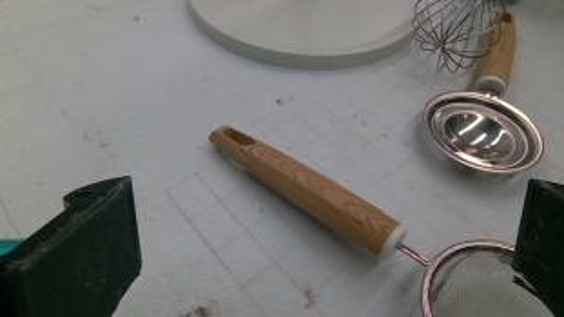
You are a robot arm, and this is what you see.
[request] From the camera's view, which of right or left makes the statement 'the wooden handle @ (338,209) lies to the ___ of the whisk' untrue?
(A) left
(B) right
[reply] B
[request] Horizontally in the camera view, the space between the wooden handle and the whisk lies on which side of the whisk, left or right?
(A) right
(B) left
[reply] B
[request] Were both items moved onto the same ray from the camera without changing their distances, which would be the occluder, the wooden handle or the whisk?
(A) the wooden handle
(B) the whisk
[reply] A
